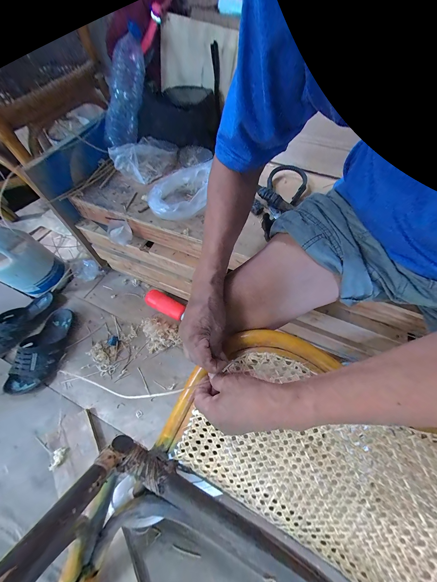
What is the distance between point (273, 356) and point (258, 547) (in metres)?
0.253

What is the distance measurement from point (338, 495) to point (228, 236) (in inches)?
15.40

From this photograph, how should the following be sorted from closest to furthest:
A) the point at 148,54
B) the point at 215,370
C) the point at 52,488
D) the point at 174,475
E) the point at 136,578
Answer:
the point at 215,370 < the point at 174,475 < the point at 136,578 < the point at 52,488 < the point at 148,54

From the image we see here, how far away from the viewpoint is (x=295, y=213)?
348 millimetres

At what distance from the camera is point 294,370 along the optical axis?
0.968ft

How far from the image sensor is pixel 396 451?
269 mm

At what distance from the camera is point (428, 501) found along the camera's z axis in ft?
0.810

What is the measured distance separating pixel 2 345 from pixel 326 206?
0.906 metres

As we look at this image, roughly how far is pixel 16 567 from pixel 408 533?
421 millimetres

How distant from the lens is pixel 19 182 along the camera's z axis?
29.15 inches

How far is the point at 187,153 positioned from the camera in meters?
0.569

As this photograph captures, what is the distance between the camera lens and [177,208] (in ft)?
1.400

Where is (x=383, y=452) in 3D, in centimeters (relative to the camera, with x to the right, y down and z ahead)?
(22.2, 21.7, 27.1)

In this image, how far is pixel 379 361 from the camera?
0.654 feet

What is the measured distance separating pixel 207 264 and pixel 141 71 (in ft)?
2.048

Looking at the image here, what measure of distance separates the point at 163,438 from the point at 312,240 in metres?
0.402

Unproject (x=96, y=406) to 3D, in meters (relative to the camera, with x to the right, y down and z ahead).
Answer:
(-0.325, 0.308, 0.537)

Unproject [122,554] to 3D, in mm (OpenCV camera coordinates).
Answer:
(-193, 526, 404)

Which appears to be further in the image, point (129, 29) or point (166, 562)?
point (129, 29)

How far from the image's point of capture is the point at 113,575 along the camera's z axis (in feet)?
1.260

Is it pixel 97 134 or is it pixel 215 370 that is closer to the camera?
pixel 215 370

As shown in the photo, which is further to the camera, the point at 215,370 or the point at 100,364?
the point at 100,364

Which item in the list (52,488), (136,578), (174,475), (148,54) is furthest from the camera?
(148,54)
